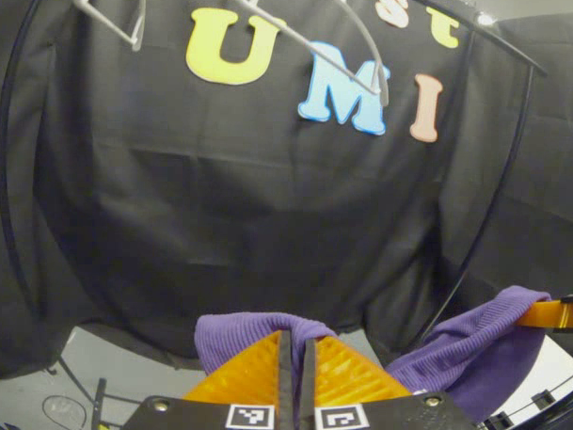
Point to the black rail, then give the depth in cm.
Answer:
(428, 2), 31.7 cm

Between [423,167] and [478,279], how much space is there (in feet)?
2.05

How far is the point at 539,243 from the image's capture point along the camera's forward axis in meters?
0.90

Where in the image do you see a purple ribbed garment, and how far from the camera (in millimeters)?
(456,354), 156 millimeters

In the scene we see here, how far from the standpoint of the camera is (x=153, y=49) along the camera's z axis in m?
0.78

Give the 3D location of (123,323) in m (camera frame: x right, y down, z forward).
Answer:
(-0.705, 0.566, 1.108)

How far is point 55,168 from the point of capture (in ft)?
2.63

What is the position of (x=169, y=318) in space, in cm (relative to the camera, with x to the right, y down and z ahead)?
(-47.9, 50.3, 112.2)

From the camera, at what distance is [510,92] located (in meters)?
0.86

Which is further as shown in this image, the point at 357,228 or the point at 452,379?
the point at 357,228

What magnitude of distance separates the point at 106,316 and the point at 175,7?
1425 millimetres

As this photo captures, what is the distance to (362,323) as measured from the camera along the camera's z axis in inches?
56.72

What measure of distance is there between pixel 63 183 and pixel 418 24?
5.179 feet

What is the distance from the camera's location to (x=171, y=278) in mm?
1032

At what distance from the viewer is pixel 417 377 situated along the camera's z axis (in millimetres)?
161

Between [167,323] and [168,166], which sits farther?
[167,323]

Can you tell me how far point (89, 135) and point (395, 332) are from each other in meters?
1.66

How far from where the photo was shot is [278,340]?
0.422 feet

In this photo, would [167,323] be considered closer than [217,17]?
No
